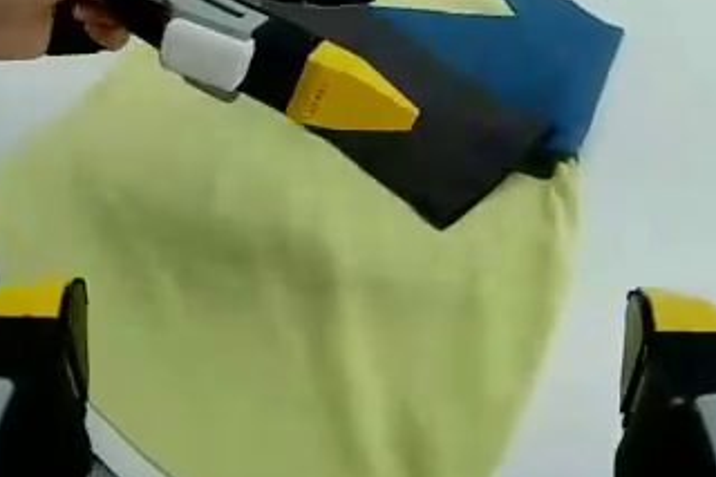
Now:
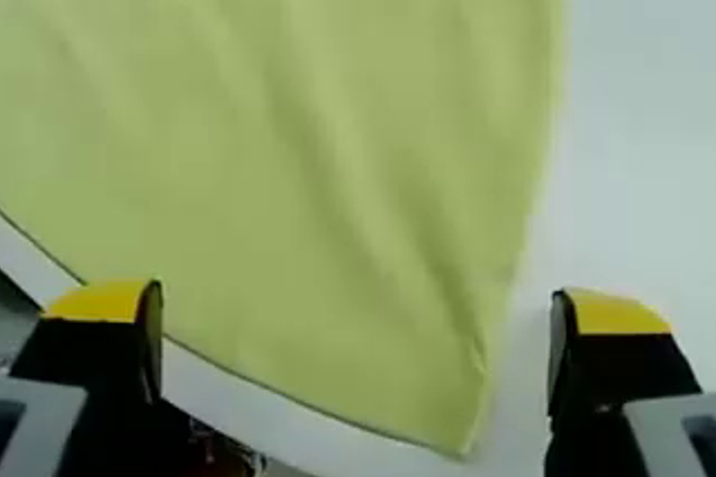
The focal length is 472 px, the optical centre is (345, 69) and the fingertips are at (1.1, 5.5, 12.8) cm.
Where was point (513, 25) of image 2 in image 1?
[518, 304]
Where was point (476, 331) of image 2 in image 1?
out of view
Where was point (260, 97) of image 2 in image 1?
[297, 334]
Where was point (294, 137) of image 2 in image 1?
[324, 387]
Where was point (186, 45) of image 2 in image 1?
[233, 263]
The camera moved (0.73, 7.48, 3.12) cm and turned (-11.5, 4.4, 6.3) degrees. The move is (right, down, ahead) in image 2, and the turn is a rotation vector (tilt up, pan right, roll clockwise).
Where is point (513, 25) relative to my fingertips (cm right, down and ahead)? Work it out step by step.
Match in image 1: (518, 304)
Lens distortion: too large to triangulate
Depth by eye ≈ 17.2 cm
Right of the camera ≈ 6.4 cm
Down from the camera ≈ -1.7 cm
From the fingertips = (right, down, depth) − fingertips = (6.4, -1.7, 17.2) − (1.1, 5.5, 12.8) = (5.3, -7.2, 4.4) cm
Between the fingers? no
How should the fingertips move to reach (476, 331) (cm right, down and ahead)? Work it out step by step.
Match in image 1: out of view, so can't triangulate
Depth by eye ≈ 11.4 cm
Right of the camera ≈ 3.7 cm
Down from the camera ≈ 7.3 cm
From the fingertips = (right, down, depth) − fingertips = (3.7, 7.3, 11.4) − (1.1, 5.5, 12.8) = (2.6, 1.8, -1.4) cm
Between the fingers? maybe
